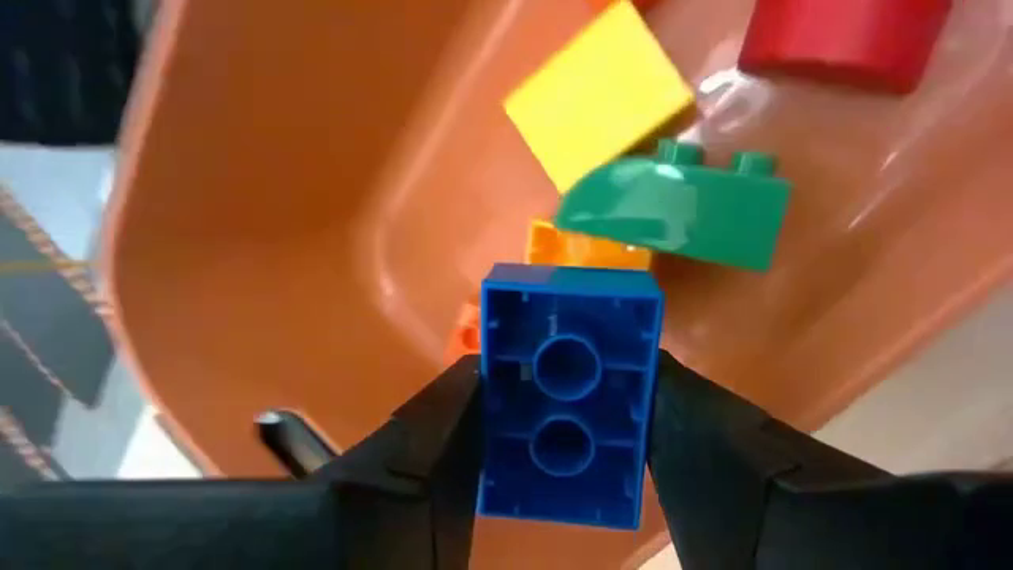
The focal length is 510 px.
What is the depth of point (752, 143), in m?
0.13
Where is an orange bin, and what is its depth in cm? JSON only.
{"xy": [301, 222], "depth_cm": 15.4}
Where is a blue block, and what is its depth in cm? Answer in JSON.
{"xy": [565, 393], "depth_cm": 9.1}
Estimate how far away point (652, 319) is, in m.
0.09
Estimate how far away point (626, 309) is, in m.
0.09
